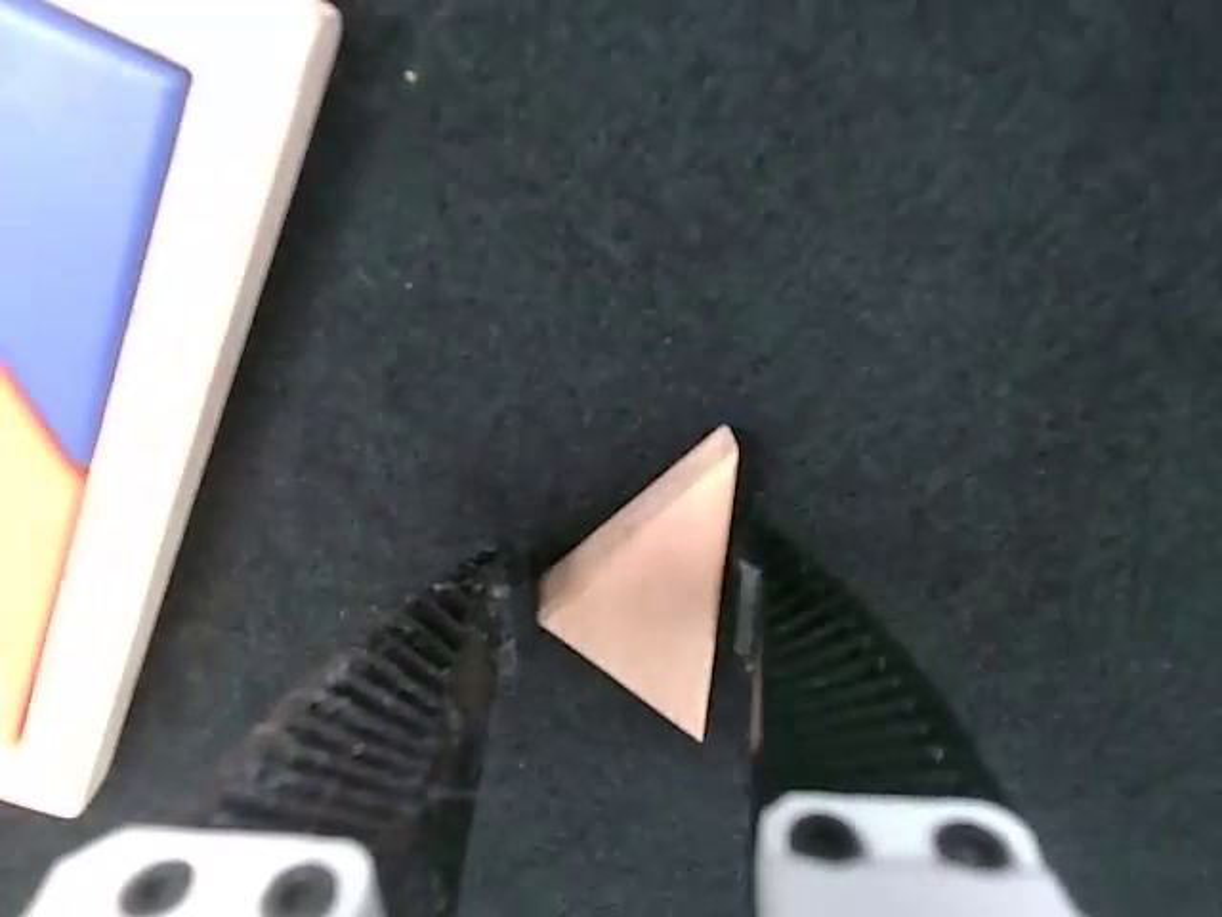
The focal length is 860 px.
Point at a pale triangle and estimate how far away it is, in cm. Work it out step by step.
Pixel: (652, 608)
Edge pixels: (557, 564), (720, 584)
Apparent span = √((720 - 557)² + (584 - 564)²) = 164 px
Physical span ≈ 2.4 cm
Depth = focal length × physical span / apparent span = 860 × 2.4 / 164 = 12.6 cm
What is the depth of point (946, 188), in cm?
10.6
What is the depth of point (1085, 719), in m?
0.142
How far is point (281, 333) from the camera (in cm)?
11.5
